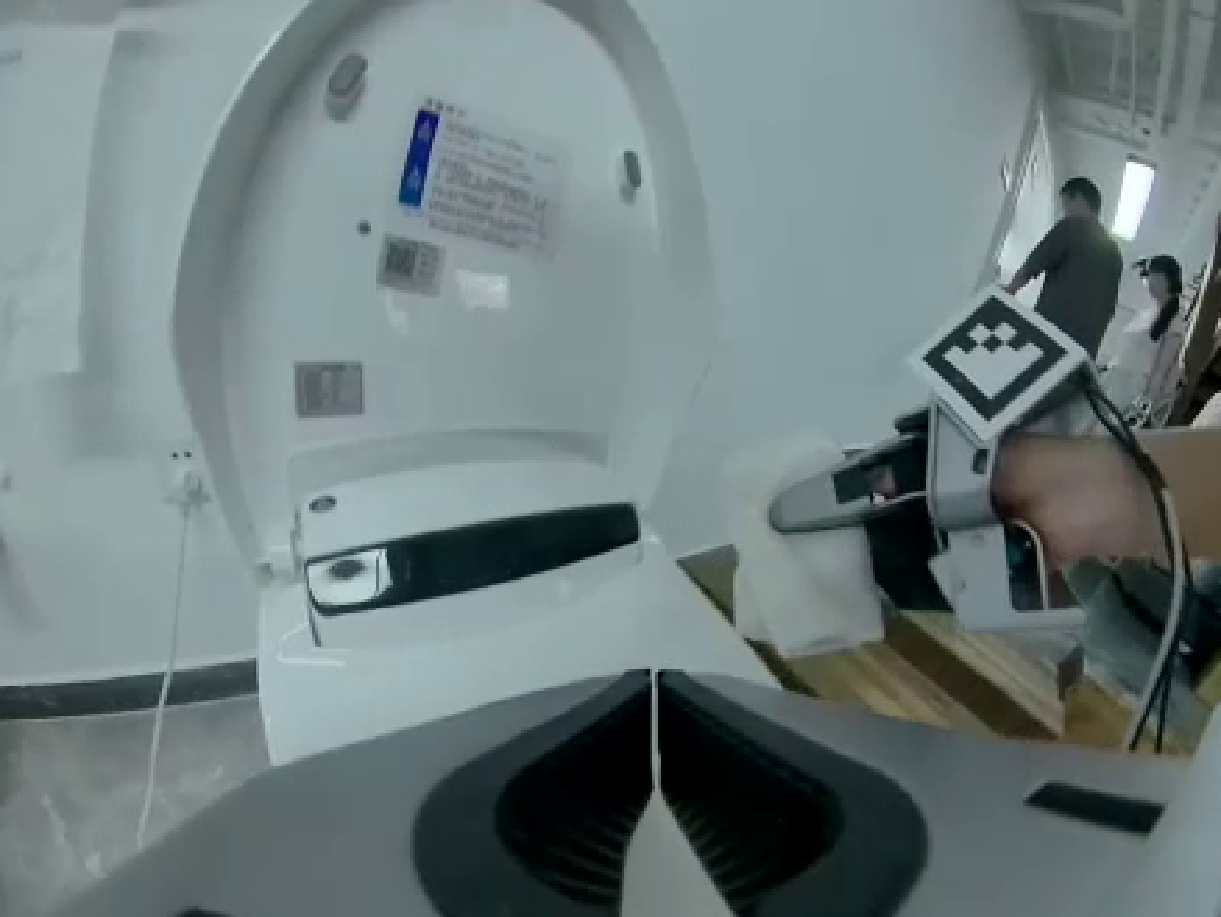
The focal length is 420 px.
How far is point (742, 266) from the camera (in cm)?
74.4
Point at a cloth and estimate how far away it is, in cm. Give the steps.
Position in the image: (807, 597)
Edges: (739, 558), (862, 532)
Apparent size = sqrt((862 - 739)^2 + (558 - 532)^2) = 126 px
Physical size ≈ 8.0 cm
Distance from the camera = focal length * physical size / apparent size = 420 * 8.0 / 126 = 26.7 cm
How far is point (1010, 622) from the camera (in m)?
0.149
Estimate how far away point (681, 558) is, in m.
1.127
